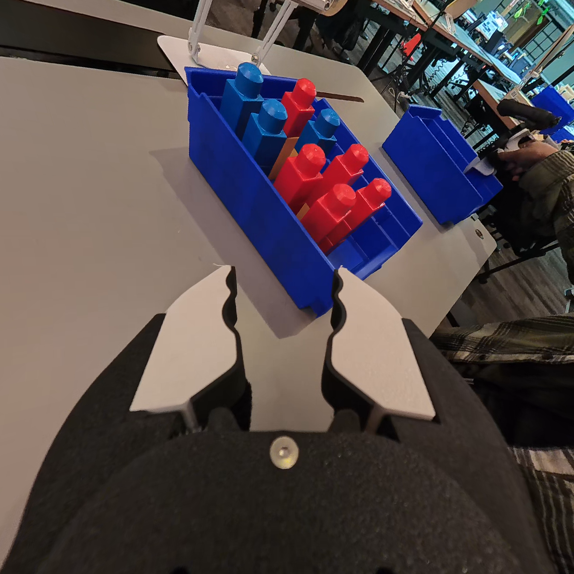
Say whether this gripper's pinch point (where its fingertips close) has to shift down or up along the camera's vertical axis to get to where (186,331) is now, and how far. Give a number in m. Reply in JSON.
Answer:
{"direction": "down", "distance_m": 0.025}

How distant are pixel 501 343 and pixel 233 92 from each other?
0.536 m

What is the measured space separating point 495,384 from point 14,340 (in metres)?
0.568

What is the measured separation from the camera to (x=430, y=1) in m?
3.069

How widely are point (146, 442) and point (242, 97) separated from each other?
30.4 centimetres

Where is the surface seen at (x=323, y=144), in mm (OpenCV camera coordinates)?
(45, -176, 297)

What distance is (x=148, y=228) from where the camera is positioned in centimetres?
26.9

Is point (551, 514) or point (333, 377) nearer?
point (333, 377)

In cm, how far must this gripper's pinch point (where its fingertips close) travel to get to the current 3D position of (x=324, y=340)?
19.5

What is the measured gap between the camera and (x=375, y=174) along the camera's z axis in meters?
0.364

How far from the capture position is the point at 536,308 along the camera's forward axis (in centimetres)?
260.1

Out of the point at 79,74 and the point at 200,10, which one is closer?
the point at 79,74

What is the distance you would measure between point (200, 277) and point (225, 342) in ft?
0.694

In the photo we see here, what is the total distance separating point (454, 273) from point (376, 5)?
8.796 feet

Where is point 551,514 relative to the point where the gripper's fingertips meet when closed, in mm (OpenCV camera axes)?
(239, 215, 73)

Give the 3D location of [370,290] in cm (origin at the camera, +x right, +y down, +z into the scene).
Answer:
(3.7, 0.2, 10.6)

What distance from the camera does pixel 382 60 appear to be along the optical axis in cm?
360.8

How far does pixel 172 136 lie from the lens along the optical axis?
33.8 centimetres

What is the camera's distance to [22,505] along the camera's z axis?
156 mm

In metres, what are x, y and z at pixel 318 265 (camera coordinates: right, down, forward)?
(0.032, -0.022, 0.241)

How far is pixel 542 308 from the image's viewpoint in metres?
2.665

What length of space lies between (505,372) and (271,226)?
419mm

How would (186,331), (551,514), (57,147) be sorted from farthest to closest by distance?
(57,147)
(551,514)
(186,331)

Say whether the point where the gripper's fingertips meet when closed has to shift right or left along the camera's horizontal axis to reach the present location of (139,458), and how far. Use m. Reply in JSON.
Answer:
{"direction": "left", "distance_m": 0.029}

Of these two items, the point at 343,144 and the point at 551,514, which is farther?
the point at 343,144

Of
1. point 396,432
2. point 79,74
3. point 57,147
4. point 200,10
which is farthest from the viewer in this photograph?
point 200,10

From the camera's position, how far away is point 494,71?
4049mm
